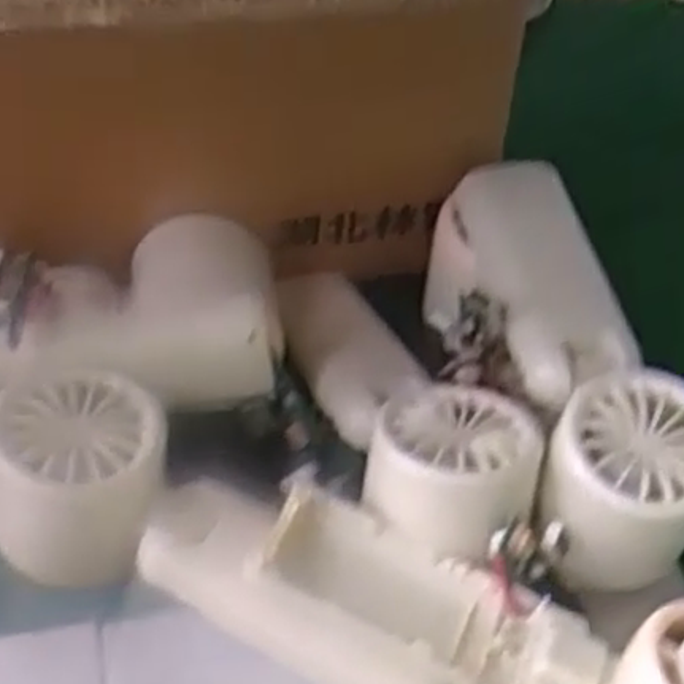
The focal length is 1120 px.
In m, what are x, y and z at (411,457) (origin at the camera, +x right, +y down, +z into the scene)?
(0.022, 0.036, 0.345)

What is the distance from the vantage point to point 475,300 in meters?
0.391

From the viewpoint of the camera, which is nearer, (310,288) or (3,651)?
(3,651)

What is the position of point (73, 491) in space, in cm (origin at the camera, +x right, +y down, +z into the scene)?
(-8.1, 4.5, 33.7)

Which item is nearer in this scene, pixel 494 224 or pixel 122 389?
pixel 122 389

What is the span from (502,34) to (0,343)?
190mm

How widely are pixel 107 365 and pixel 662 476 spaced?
0.181 meters

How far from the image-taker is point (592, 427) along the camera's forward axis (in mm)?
350

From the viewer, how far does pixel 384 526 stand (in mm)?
352

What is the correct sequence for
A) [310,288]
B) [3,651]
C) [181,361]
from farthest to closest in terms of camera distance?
[310,288]
[181,361]
[3,651]

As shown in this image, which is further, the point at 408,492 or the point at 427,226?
the point at 427,226

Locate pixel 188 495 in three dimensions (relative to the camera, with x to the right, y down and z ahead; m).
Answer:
(-0.050, 0.050, 0.362)

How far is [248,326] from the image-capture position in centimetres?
37.2

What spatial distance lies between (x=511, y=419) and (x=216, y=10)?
16.6 centimetres

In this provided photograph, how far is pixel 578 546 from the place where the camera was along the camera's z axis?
353mm

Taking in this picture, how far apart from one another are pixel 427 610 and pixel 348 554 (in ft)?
0.101

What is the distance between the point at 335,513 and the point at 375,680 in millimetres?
54

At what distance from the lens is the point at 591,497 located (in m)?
0.342

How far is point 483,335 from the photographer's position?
401mm

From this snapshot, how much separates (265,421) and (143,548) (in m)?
0.084

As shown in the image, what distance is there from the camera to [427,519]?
0.346 metres

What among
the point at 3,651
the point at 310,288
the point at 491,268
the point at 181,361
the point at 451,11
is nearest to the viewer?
the point at 451,11

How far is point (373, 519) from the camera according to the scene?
353 millimetres
